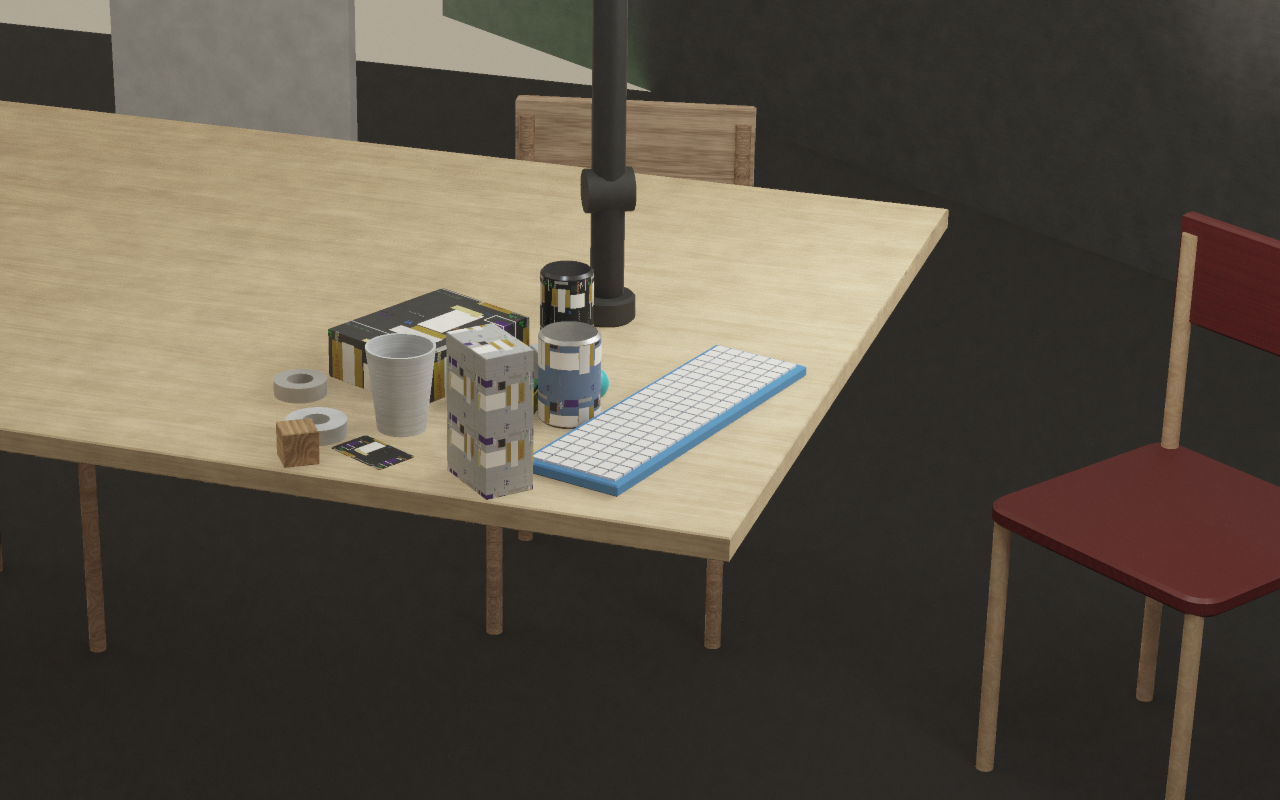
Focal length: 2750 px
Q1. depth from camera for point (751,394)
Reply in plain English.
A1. Around 3.30 m.

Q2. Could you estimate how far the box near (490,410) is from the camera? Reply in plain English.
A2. Maybe 3.00 m.

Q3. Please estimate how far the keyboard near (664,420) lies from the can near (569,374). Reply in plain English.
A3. ~0.12 m

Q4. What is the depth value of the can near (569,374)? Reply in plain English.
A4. The camera is 3.20 m from the can near (569,374).

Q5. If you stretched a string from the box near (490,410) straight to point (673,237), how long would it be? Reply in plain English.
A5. Approximately 0.92 m.

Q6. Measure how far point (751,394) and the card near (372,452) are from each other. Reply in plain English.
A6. They're about 0.47 m apart.

